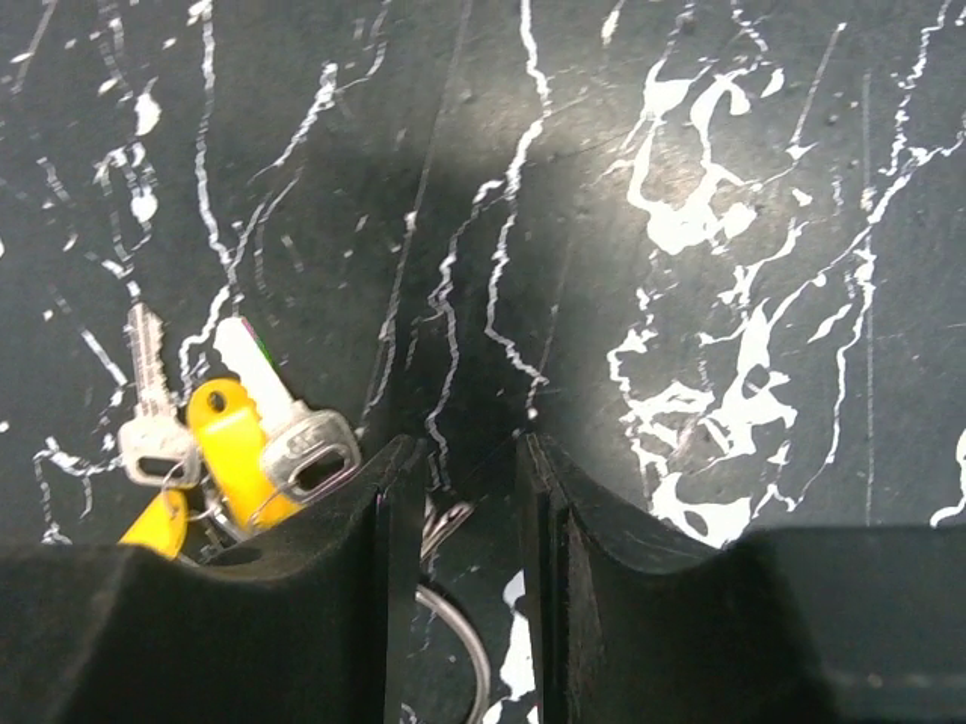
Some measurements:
how much do we shift the wrist sideways to center the fingers on the yellow-tagged key seen at [222, 415]
A rough figure will do. left by 6cm
How far is it, along the gripper's heading, from the fingertips to the yellow-tagged key seen at [222, 415]? A rough figure will do. 1cm
